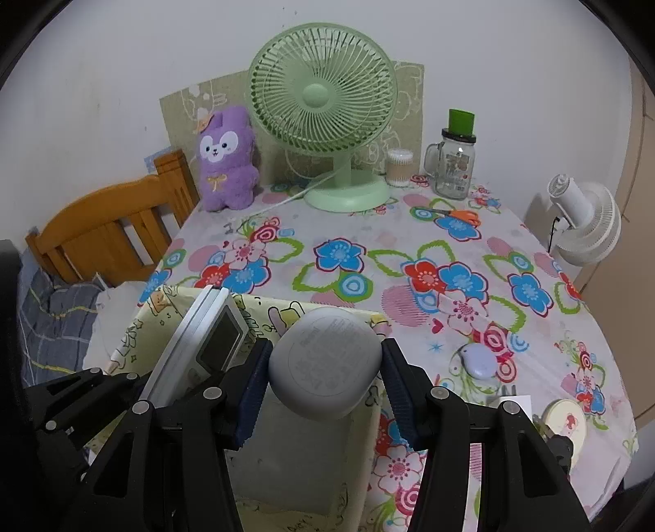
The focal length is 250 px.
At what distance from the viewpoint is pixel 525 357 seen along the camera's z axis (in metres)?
0.207

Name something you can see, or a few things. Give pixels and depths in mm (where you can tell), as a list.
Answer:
- round white earbud case (325,361): 99 mm
- green fan (324,107): 274 mm
- round tin (563,421)
- flowered cloth (348,262): 341 mm
- wooden headboard (106,237)
- green lid (462,122): 349 mm

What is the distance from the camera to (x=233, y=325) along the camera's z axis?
0.513 ft

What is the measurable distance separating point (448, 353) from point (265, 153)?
1.731 feet

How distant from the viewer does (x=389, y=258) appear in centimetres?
34.0

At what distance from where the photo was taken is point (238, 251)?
0.377 meters

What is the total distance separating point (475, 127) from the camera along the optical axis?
460 mm

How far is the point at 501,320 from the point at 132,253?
930 mm

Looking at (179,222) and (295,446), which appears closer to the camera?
(295,446)

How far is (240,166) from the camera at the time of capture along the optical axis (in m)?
0.440

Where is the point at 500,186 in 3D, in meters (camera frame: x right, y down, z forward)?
(0.513, -0.274, 0.569)

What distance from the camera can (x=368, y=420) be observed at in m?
0.111

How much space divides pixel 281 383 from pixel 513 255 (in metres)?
0.402

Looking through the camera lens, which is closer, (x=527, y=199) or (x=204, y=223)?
(x=204, y=223)

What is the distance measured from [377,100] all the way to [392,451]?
39.8cm

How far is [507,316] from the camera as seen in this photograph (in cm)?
24.8

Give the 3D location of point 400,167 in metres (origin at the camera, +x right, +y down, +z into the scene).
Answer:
(0.157, -0.235, 0.471)

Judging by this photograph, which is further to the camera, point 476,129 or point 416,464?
point 476,129
